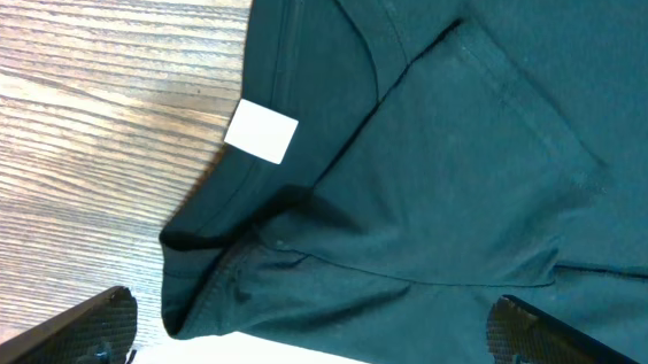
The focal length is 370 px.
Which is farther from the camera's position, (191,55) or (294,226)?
(294,226)

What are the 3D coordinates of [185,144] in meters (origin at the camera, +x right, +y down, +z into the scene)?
(-0.080, -0.022, 0.213)

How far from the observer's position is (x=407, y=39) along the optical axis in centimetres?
20.9

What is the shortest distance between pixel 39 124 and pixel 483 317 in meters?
0.30

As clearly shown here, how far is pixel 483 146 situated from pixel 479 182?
23 millimetres

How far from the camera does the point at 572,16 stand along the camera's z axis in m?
0.21

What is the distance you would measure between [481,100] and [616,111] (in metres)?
0.09

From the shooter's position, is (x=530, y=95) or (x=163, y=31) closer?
(x=163, y=31)

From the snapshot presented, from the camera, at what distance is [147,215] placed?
223 mm

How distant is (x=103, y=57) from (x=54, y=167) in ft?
0.23

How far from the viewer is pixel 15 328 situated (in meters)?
0.23

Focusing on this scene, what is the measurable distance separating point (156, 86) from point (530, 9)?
21.4cm

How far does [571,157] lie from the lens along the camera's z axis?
0.24m

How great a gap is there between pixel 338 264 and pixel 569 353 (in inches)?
6.92

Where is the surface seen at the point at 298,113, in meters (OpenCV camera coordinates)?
(-0.015, -0.040, 0.214)

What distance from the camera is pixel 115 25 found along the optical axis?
190 millimetres

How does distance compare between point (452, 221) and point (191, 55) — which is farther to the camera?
point (452, 221)

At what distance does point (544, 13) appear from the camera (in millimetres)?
213

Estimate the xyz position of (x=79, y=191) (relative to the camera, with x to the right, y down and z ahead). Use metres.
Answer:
(-0.143, 0.005, 0.214)

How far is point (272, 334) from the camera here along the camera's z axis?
24.8 centimetres

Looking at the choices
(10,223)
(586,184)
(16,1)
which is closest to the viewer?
(16,1)

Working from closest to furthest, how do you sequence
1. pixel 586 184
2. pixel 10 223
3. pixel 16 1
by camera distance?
pixel 16 1 → pixel 10 223 → pixel 586 184

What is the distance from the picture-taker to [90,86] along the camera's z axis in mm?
197
